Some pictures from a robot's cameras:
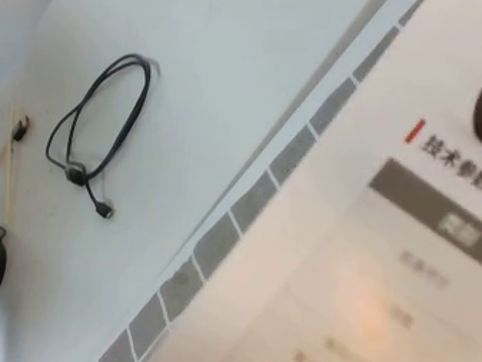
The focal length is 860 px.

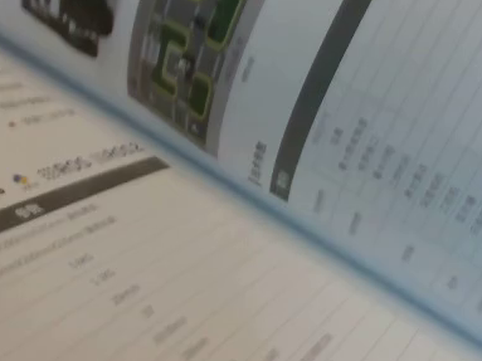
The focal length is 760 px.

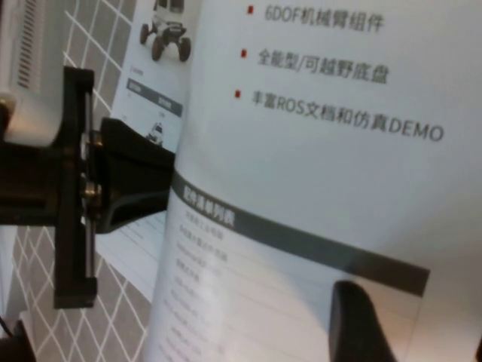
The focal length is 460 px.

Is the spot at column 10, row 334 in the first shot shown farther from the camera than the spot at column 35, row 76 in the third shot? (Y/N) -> Y
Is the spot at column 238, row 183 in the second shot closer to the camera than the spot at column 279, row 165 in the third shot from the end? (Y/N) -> Y
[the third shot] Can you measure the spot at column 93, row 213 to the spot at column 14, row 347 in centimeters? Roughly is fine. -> around 43 centimetres
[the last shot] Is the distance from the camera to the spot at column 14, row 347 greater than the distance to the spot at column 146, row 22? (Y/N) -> Y
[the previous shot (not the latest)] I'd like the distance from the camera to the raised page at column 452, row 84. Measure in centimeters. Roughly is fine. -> around 22 centimetres
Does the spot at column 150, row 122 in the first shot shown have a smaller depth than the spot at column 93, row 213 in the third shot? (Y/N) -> N
